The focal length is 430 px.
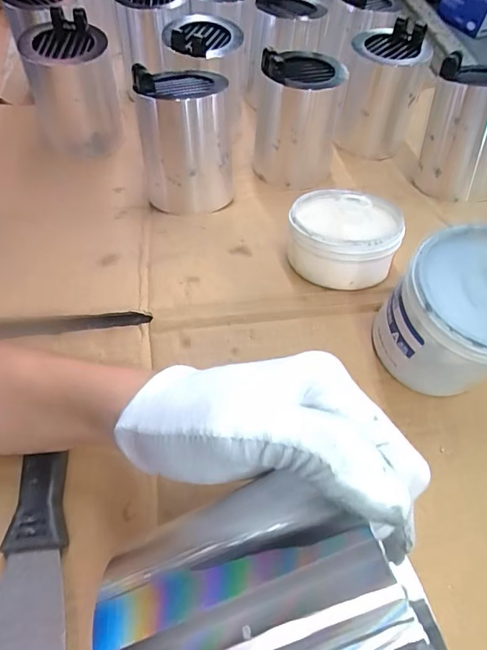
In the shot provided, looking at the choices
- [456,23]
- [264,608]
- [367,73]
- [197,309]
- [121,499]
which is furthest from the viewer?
[456,23]

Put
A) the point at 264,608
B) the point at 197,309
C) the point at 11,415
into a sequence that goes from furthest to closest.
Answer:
the point at 197,309
the point at 11,415
the point at 264,608

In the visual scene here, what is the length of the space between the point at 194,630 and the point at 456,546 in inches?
6.40

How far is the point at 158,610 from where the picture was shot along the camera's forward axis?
16.9cm

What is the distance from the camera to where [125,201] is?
0.475 m

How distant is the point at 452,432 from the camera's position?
281 millimetres

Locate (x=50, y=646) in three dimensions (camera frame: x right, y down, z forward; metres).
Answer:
(-0.091, 0.152, 0.204)

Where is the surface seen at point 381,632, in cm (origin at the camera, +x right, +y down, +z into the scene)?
(4.5, 10.1, 14.3)

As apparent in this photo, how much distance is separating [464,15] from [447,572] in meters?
0.854

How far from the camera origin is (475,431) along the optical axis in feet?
0.928

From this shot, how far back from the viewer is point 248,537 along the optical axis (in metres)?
0.164

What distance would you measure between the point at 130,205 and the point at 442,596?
0.430 m

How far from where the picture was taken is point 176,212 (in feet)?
1.480

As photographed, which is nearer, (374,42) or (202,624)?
(202,624)

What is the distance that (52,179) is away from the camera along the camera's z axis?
0.498 m

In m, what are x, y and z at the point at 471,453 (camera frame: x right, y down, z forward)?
(0.144, 0.081, 0.274)

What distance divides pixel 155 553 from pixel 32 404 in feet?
0.294

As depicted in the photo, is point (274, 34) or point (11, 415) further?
point (274, 34)

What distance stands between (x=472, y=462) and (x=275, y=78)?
368mm

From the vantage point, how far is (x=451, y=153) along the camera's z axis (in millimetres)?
441

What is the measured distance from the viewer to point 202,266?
1.142 feet

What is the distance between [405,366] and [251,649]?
0.185 metres
